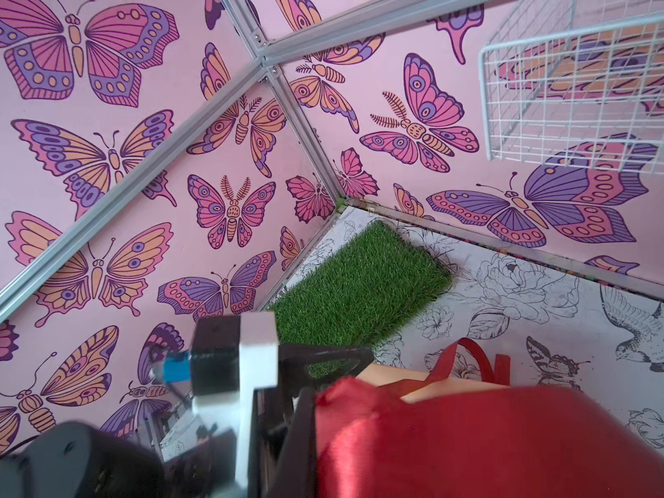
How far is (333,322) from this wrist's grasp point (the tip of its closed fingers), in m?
0.475

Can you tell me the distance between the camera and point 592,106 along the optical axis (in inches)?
13.03

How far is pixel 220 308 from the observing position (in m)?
0.718

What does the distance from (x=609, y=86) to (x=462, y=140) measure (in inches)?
6.80

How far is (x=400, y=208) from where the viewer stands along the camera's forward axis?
0.713m

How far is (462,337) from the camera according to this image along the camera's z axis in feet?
1.556

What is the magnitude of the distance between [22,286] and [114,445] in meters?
0.500

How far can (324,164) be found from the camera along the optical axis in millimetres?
774

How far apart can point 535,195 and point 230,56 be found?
611 mm

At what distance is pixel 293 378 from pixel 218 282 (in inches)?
21.39

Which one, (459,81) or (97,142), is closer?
(459,81)

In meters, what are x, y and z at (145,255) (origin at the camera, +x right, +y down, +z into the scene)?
(-0.392, 0.013, 0.562)

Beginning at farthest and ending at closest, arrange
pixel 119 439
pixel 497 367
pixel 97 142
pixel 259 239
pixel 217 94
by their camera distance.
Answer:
pixel 259 239 → pixel 217 94 → pixel 97 142 → pixel 497 367 → pixel 119 439

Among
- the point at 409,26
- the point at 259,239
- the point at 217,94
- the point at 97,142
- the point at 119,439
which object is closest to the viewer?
the point at 119,439

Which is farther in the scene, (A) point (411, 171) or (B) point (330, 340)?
(A) point (411, 171)

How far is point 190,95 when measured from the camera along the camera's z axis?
1.748 feet

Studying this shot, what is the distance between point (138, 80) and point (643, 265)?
33.16 inches

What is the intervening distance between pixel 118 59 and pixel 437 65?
51.8cm

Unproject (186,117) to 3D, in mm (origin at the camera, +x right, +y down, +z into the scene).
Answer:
(-292, -246, 539)

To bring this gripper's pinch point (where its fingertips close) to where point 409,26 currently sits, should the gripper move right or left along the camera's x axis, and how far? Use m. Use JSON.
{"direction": "right", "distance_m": 0.111}

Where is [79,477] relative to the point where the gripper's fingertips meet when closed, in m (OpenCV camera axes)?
(-0.117, 0.054, 0.033)

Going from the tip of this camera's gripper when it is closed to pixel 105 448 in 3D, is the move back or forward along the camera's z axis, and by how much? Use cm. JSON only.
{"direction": "forward", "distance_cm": 4.3}

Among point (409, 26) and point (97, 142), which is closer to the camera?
point (409, 26)

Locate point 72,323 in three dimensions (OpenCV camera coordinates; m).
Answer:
(-0.503, 0.134, 0.513)

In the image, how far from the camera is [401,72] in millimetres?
442

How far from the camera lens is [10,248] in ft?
1.406

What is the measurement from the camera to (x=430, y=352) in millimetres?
486
